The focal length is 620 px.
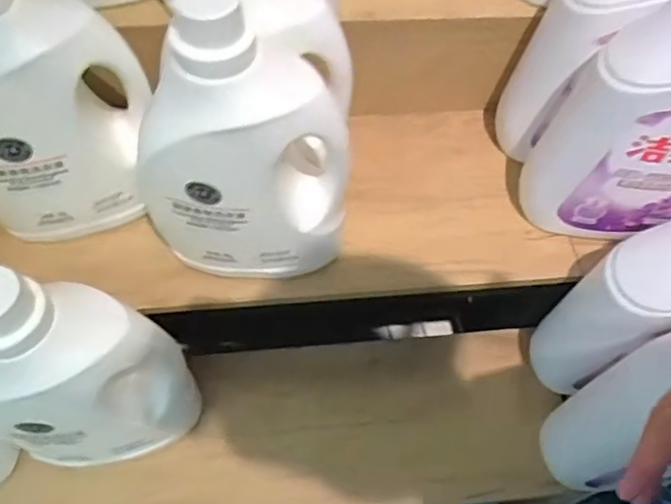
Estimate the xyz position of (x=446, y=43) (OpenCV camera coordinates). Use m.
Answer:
(0.130, -0.245, 0.710)

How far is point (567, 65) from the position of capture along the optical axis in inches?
25.08

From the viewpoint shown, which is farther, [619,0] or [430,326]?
[430,326]

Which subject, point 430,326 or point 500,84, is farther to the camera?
point 430,326

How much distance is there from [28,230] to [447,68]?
505 mm

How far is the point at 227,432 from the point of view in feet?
2.36

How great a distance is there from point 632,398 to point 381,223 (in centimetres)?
31.5

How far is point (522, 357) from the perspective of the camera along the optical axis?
0.77 meters

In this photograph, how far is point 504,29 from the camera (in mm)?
695

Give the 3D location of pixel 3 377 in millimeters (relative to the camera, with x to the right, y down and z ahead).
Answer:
(-253, 96, 489)

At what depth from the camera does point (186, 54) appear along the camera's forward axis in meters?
0.44

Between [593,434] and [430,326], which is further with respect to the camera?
[430,326]

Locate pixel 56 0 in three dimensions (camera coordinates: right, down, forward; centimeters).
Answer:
(-22.7, -20.5, 50.8)

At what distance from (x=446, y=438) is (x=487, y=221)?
0.26 meters

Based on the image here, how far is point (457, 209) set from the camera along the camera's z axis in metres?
0.73

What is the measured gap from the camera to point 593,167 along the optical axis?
60.4 cm

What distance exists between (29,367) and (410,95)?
20.82 inches

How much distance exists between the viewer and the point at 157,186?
556 mm

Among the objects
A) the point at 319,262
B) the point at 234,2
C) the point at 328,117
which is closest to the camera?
the point at 234,2

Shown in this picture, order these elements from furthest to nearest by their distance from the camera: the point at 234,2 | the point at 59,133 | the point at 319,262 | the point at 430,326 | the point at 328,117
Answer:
the point at 430,326 > the point at 319,262 > the point at 59,133 > the point at 328,117 > the point at 234,2

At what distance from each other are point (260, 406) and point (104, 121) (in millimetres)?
363

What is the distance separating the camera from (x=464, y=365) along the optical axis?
769 mm

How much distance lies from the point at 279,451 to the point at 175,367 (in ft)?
0.57
